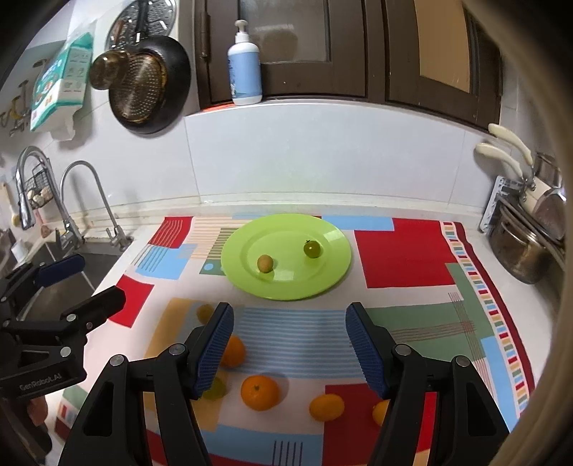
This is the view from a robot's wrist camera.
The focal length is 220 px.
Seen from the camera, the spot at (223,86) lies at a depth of 0.366 meters.
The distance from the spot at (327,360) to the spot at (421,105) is 0.522 meters.
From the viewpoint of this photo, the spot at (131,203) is 0.485 meters away.
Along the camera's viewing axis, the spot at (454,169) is 0.366 meters out.
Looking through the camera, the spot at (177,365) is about 0.064 meters away.
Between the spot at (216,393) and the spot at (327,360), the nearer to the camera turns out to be the spot at (216,393).
